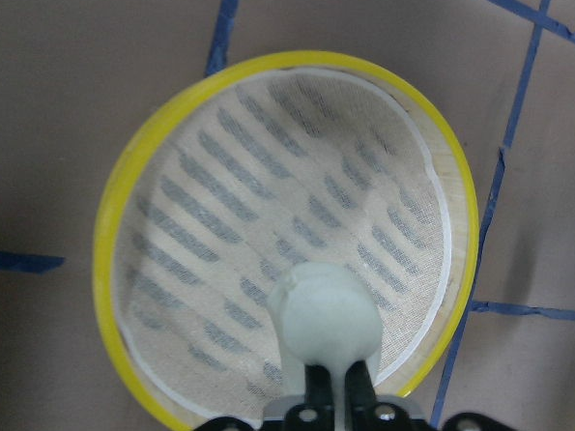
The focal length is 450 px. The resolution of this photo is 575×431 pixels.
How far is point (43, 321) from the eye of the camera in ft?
0.821

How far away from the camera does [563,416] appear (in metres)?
0.448

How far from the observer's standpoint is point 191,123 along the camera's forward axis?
0.784 ft

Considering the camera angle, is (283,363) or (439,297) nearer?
(283,363)

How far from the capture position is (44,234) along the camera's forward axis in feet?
0.799

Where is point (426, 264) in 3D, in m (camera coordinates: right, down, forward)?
(0.091, 0.032, 0.290)

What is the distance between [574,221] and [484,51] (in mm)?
186

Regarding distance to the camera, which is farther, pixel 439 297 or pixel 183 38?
pixel 439 297

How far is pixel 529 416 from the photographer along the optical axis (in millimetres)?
425

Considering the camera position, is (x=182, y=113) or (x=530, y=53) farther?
(x=530, y=53)

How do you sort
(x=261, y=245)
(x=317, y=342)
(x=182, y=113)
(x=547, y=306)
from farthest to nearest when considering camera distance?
(x=547, y=306), (x=261, y=245), (x=182, y=113), (x=317, y=342)

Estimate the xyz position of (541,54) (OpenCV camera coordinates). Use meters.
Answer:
(0.204, -0.129, 0.356)

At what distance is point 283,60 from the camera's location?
0.235 metres

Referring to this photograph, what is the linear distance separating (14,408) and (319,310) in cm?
20.3

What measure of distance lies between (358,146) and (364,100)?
0.093 ft

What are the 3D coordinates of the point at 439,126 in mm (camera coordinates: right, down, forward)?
(89, -52, 260)

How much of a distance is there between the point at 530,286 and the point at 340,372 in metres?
0.319

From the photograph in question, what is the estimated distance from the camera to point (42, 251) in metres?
0.245

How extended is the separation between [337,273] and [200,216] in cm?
10.4

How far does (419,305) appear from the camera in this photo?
29.1 cm

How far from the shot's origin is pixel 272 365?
278 millimetres

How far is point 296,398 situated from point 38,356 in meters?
0.189

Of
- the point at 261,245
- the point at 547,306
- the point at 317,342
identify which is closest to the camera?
the point at 317,342
